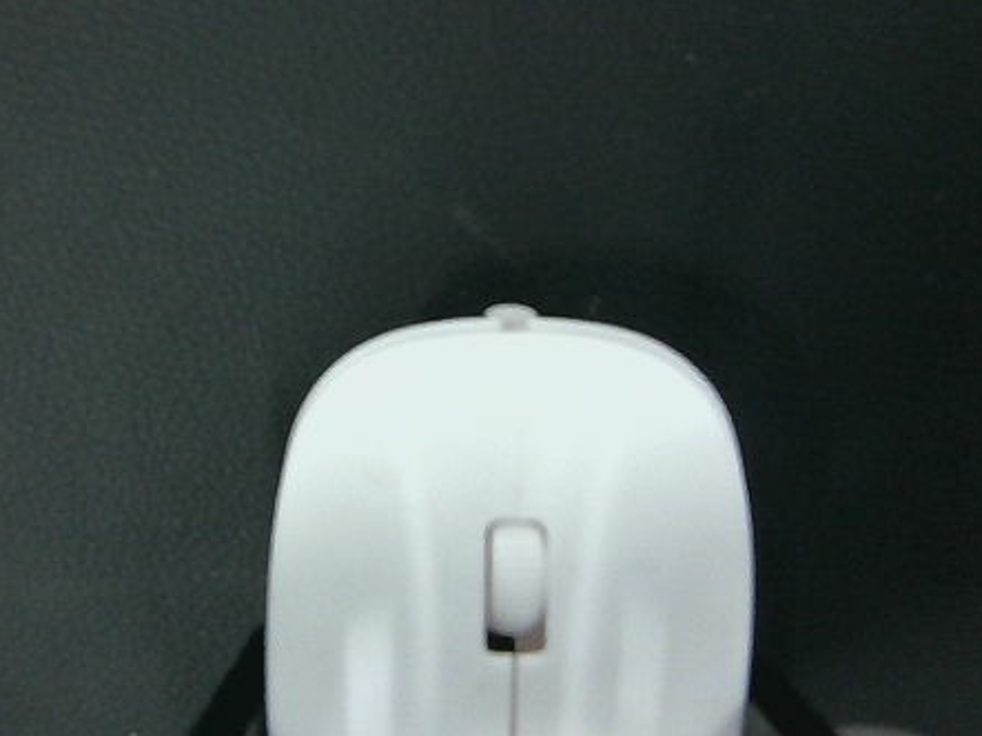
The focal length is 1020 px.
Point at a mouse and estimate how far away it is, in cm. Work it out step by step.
Pixel: (510, 559)
Edges: (269, 565), (752, 565)
Apparent size = 752 - 269 = 483 px
Real size: about 5.6 cm
Depth = focal length * real size / apparent size = 1020 * 5.6 / 483 = 11.8 cm
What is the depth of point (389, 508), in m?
0.118
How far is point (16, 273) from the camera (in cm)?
13.8
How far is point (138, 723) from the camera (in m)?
0.155
